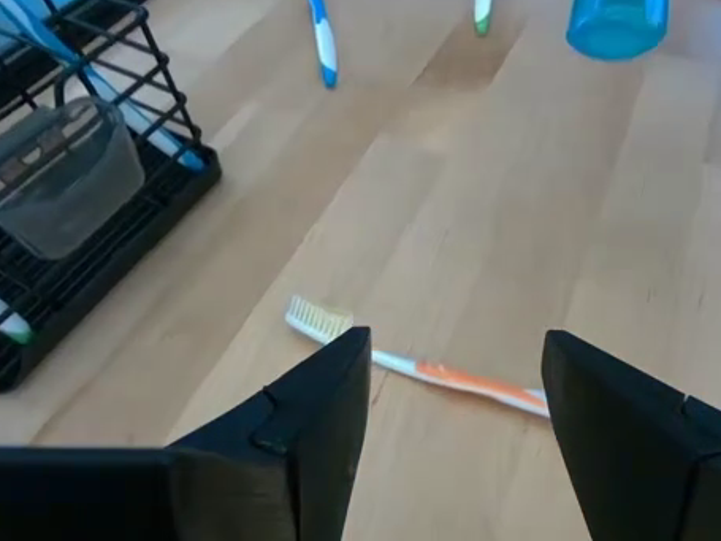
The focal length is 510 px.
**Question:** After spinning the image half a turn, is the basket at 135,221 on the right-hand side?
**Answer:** yes

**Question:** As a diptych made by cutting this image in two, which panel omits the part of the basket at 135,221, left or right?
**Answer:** right

